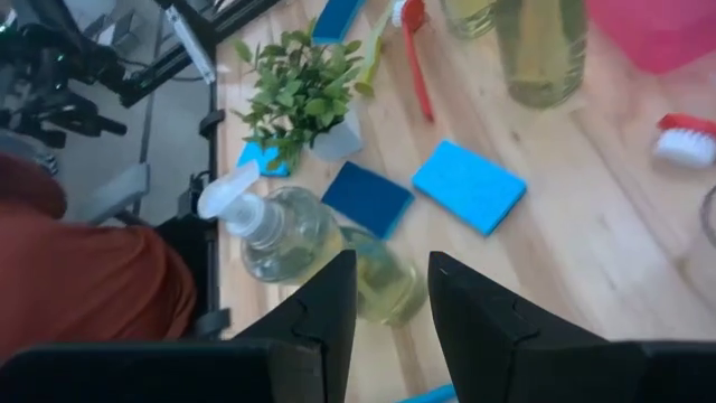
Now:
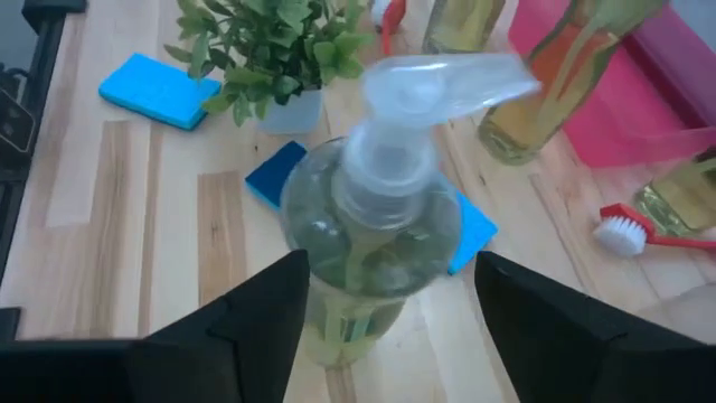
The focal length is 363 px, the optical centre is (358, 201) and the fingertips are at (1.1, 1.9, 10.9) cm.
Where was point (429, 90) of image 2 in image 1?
[225, 192]
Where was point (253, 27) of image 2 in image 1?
[273, 110]
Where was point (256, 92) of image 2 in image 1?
[293, 146]
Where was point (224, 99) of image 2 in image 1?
[281, 155]
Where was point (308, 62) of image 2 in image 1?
[313, 115]
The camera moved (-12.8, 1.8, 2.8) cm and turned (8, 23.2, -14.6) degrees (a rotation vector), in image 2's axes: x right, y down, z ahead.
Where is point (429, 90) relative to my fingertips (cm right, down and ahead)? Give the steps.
Same point in image 1: (225, 192)
Lens distortion: small
Without the rotation = (225, 192) rotated by (-8, -23.2, 14.6) degrees = (20, 182)
Parallax in x = 20 - 429 = -409 px
Pixels from centre = 20 - 358 = -338 px
Depth = (focal length * move right - pixels from centre * move ahead) / parallax = (363 * (-12.8) - (-338) * 2.8) / (-409) = (-4646.4 - (-946.4)) / (-409) = -3700 / (-409) = 9.0 cm
Right of the camera = (x - centre x) * depth / focal length = (429 - 358) * 9.0 / 363 = 1.8 cm
Down from the camera = (y - centre y) * depth / focal length = (90 - 201) * 9.0 / 363 = -2.8 cm
From the fingertips = (right, down, depth) - fingertips = (1.8, -2.8, 9.0) - (1.1, 1.9, 10.9) = (0.7, -4.7, -1.9) cm
If I closed now, would that point be between the fingertips? no
